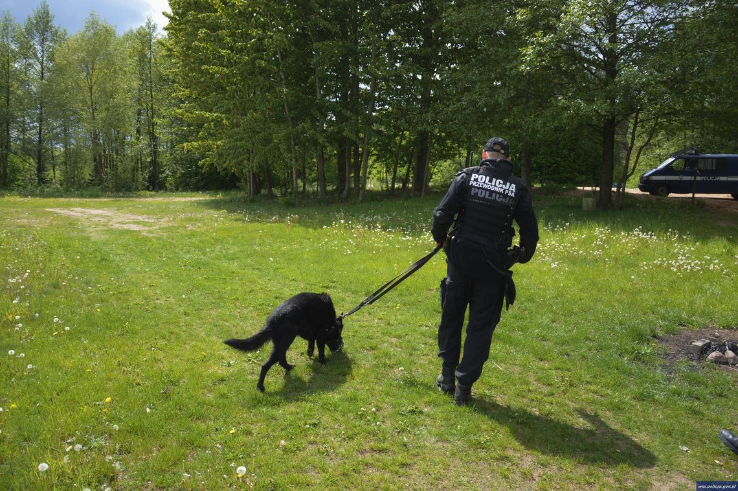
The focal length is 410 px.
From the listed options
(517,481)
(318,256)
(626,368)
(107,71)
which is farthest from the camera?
(107,71)

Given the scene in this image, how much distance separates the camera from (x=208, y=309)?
7.65m

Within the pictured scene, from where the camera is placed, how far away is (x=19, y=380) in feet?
15.7

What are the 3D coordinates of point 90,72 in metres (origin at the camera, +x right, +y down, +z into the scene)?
(-23.71, -14.73, 35.09)

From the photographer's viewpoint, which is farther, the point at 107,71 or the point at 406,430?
the point at 107,71

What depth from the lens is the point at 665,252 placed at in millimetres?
10445

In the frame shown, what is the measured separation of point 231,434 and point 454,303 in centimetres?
268

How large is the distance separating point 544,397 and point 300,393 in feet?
9.46

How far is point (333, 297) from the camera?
337 inches

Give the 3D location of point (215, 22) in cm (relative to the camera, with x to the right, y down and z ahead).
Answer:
(-878, -1276, 2367)

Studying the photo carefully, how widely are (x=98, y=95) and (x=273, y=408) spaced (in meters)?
41.2

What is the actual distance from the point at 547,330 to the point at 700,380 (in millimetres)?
2040

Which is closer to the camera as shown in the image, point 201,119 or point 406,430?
point 406,430

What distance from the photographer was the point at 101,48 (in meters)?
35.1

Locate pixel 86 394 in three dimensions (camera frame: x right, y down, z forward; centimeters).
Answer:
(-314, 165, 458)

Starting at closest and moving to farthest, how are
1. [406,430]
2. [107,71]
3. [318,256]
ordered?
[406,430], [318,256], [107,71]

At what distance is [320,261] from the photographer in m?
11.2

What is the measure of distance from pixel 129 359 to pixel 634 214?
1603cm

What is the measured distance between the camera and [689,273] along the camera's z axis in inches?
351

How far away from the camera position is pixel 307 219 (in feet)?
60.1

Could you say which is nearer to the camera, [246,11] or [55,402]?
[55,402]

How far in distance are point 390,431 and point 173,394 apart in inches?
98.5

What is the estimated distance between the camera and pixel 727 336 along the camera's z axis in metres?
6.37
